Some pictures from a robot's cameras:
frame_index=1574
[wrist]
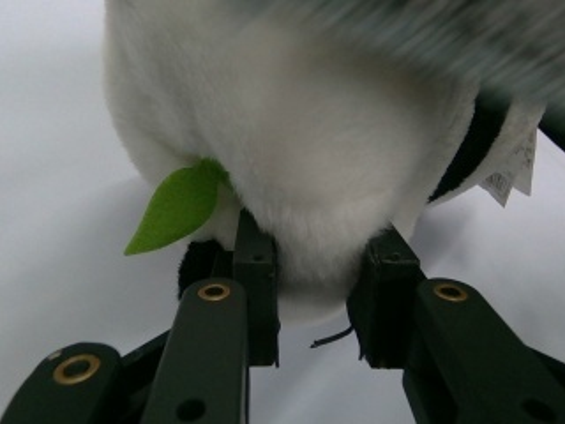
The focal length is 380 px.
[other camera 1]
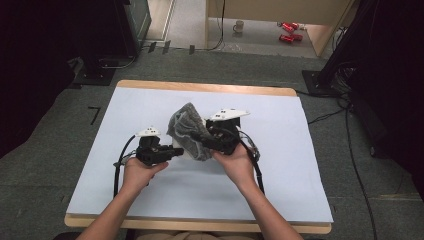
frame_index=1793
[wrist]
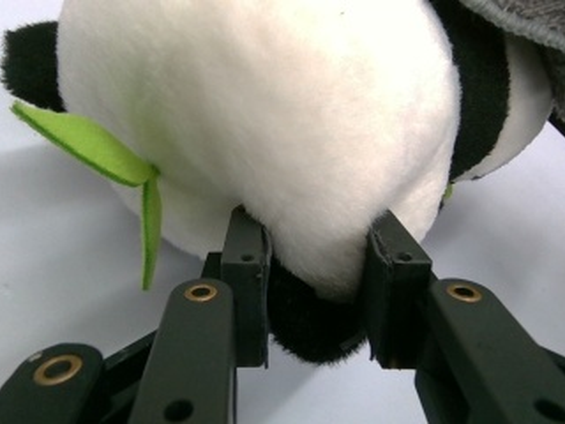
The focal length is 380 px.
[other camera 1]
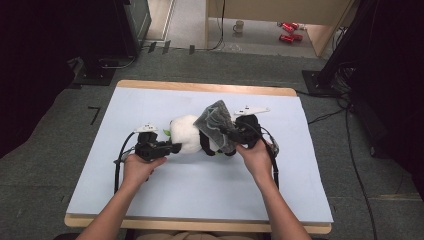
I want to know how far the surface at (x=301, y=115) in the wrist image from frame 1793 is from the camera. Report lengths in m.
It's roughly 0.090 meters from the lens.
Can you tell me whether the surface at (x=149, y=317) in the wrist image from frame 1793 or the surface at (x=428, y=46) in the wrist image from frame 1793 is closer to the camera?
The surface at (x=428, y=46) in the wrist image from frame 1793 is the nearer one.
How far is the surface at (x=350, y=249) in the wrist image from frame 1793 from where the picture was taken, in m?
About 0.087 meters.
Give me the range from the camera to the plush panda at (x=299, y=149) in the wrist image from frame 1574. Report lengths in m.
0.078 meters, roughly.
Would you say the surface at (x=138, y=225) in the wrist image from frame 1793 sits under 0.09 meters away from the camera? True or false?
false
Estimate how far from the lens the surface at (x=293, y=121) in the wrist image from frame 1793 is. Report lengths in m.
The depth is 0.091 meters.
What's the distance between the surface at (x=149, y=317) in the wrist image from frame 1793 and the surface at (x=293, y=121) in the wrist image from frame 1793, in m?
That's roughly 0.093 meters.
